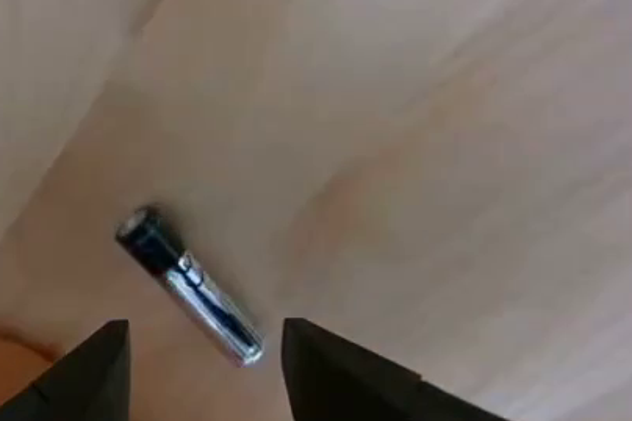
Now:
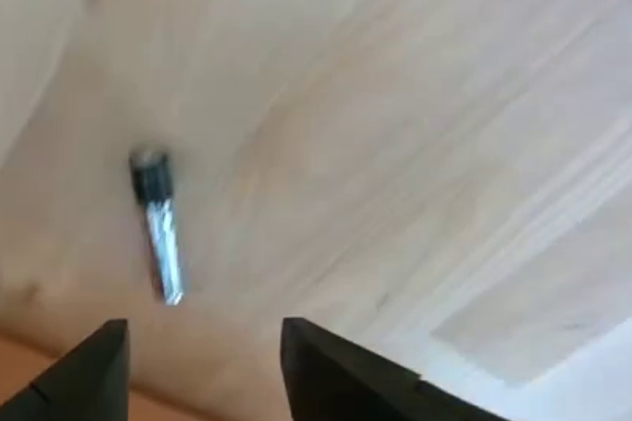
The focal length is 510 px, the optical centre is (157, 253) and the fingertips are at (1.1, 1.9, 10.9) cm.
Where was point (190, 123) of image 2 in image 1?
[241, 178]
